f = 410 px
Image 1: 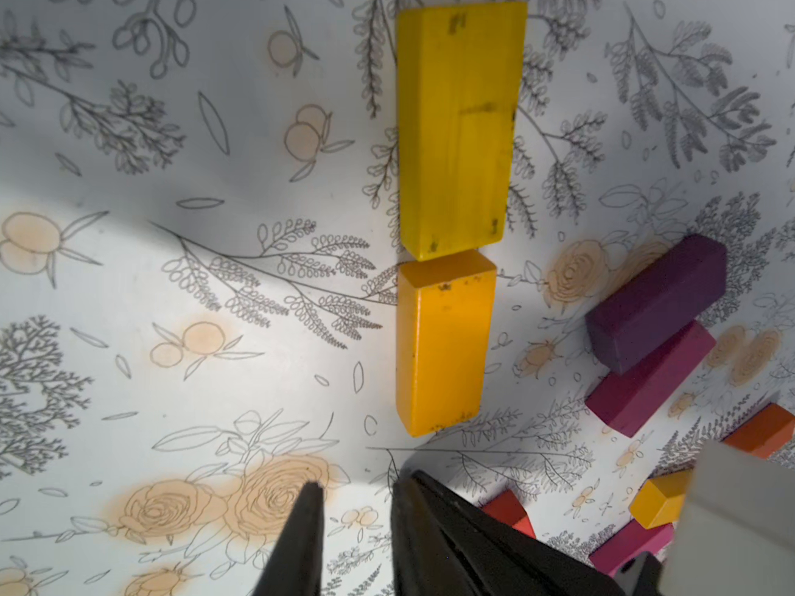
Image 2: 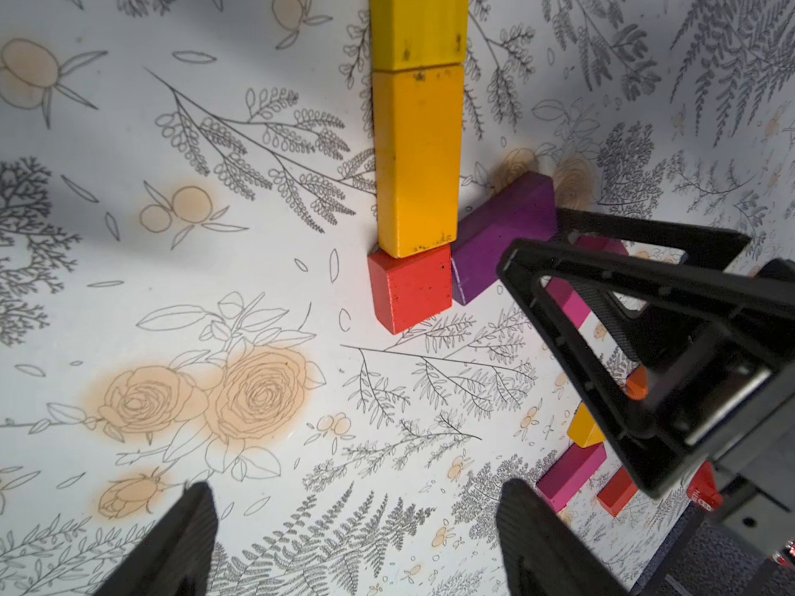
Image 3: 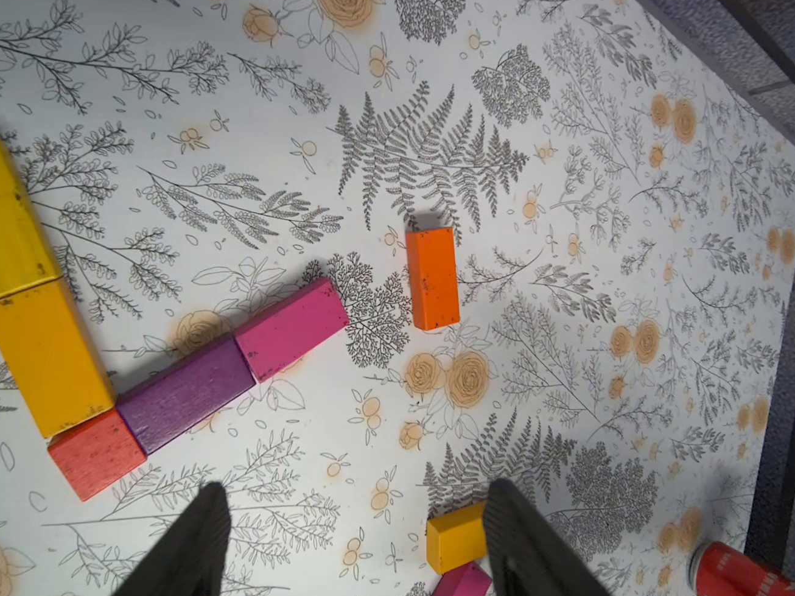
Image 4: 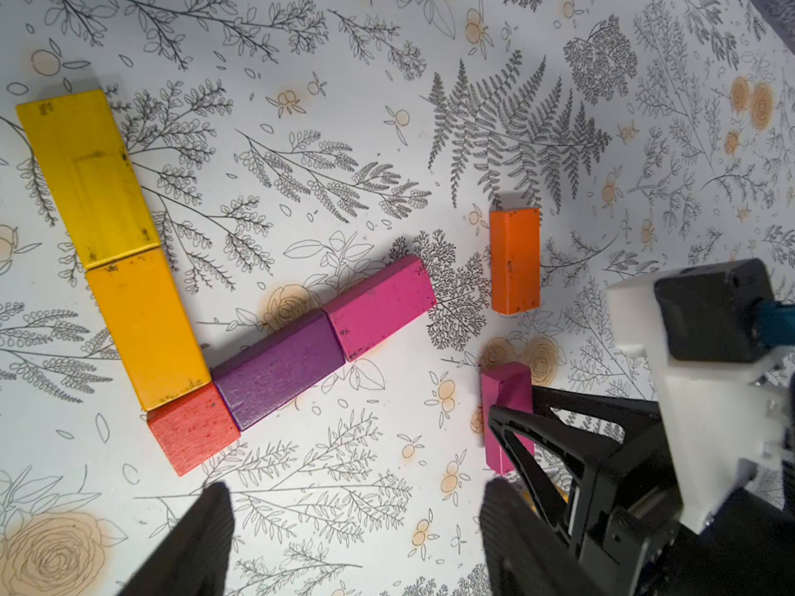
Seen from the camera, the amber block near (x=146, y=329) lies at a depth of 7 inches.
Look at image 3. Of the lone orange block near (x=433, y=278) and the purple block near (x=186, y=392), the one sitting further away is the lone orange block.
